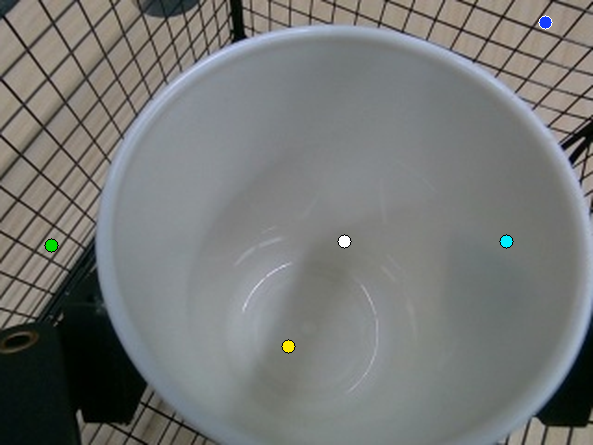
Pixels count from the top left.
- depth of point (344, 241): 4 inches
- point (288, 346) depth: 4 inches
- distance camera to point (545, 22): 11 inches
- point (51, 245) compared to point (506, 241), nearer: point (506, 241)
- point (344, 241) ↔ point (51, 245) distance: 7 inches
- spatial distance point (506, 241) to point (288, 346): 2 inches
